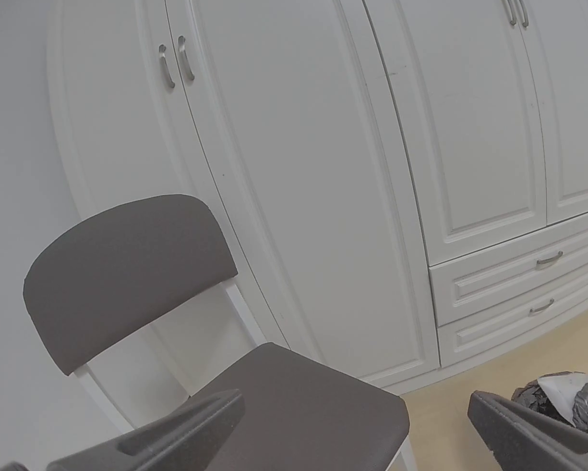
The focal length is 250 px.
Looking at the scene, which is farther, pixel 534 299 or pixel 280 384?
pixel 534 299

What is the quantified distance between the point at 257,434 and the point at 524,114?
0.863 metres

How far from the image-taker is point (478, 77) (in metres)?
0.416

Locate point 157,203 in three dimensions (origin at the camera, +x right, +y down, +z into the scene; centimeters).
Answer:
(-25.7, -6.5, 45.6)

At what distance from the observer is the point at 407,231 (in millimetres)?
520

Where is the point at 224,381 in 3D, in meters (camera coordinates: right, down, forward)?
(-0.146, 0.275, 0.436)

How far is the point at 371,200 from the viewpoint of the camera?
51.2 centimetres

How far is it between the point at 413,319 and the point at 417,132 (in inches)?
18.12

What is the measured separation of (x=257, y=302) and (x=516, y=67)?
867mm

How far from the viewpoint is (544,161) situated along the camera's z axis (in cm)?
43.5

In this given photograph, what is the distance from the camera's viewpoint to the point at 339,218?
528mm

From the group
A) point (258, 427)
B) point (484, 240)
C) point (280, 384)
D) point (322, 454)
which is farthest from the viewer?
point (484, 240)

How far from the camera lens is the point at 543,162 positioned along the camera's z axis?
0.436 m

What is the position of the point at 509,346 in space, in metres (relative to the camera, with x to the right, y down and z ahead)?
(0.720, 0.366, 0.581)

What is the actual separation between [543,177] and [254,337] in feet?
2.764

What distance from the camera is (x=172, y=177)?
537 mm

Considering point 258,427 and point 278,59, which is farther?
point 278,59

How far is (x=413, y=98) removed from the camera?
0.450 m

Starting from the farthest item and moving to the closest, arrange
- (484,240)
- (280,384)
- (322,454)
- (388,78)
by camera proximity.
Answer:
(484,240) → (388,78) → (280,384) → (322,454)

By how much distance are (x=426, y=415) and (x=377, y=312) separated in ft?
1.267

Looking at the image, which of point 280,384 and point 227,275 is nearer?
point 280,384

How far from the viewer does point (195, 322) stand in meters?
0.621
